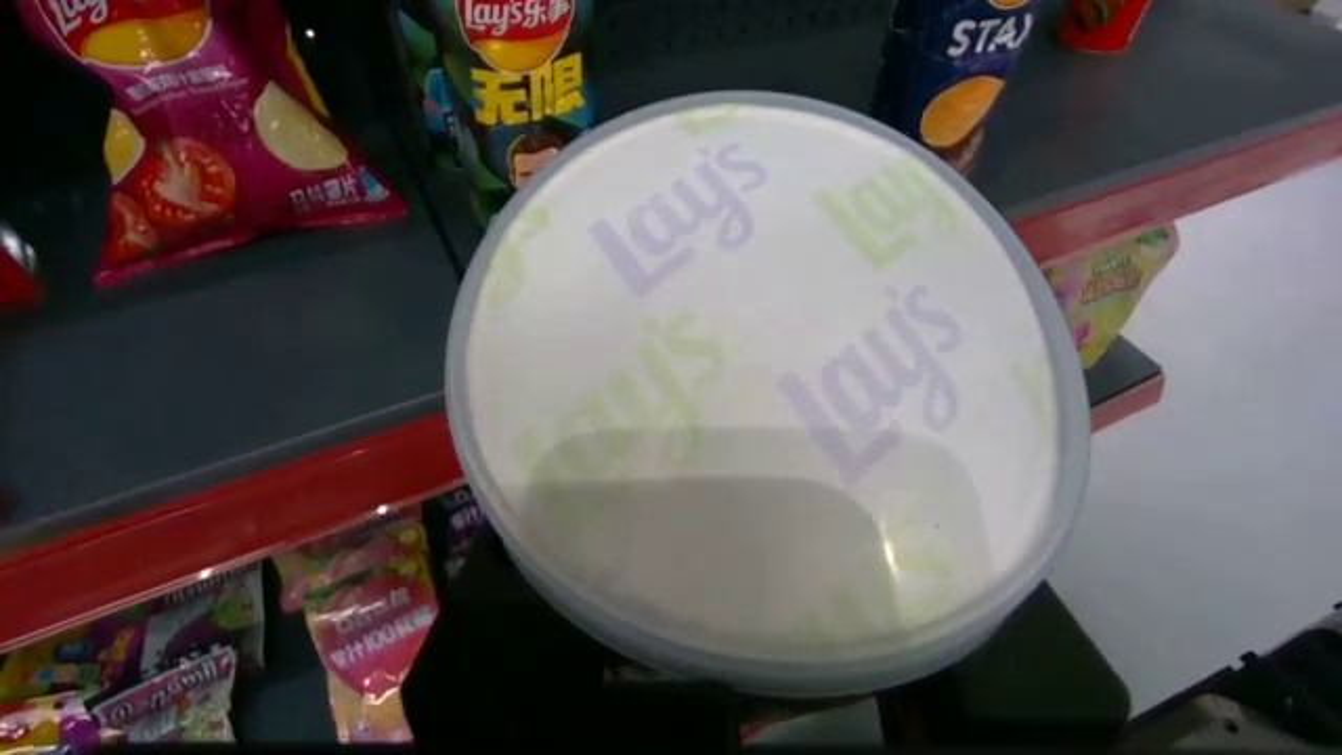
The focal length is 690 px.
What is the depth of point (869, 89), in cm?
54.2
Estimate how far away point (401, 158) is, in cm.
45.6
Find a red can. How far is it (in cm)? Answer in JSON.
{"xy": [1087, 38], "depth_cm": 61.0}
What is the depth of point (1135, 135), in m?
0.494
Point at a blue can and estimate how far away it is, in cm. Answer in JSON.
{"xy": [957, 38], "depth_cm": 33.7}
